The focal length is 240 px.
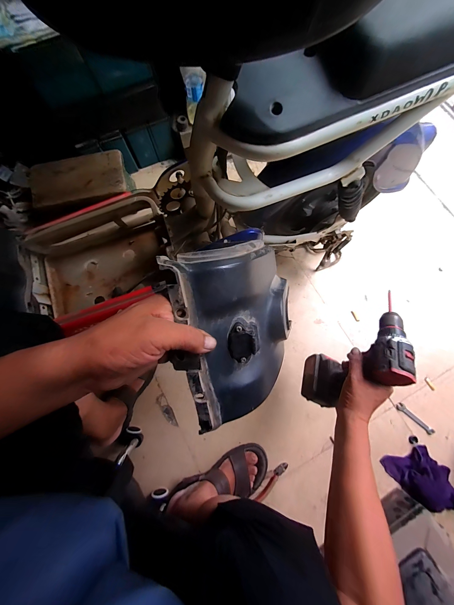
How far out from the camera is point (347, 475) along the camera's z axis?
38.7 centimetres

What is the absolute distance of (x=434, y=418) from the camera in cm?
72.3

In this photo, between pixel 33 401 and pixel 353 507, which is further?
pixel 353 507

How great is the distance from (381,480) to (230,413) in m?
0.775

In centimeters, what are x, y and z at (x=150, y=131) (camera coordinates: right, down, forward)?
(-26.0, -57.9, 80.2)

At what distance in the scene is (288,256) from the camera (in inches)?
32.62

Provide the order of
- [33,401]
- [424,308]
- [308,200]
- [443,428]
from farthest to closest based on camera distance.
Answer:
[424,308], [443,428], [308,200], [33,401]

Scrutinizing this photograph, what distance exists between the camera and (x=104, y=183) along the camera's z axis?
75.3 cm

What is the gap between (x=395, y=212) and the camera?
0.869 meters

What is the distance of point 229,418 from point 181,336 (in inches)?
5.17

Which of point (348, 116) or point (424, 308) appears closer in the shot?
point (348, 116)

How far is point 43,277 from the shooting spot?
2.044ft

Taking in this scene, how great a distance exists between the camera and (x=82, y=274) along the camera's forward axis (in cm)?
66.3

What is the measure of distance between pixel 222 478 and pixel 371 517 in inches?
15.06

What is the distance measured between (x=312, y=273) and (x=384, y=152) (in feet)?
1.367

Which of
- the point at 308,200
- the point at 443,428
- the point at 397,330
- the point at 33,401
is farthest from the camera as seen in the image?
the point at 443,428

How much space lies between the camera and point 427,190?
2.870ft

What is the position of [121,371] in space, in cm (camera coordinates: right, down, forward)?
(-9.0, 5.9, 20.0)

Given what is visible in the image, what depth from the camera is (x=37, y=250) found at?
59.8cm

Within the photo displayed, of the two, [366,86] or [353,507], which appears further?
[353,507]

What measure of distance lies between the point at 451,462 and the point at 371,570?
61.9 centimetres

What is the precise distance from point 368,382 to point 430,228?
0.729 meters

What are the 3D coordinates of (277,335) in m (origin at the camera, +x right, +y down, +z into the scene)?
(0.066, 0.043, 0.309)
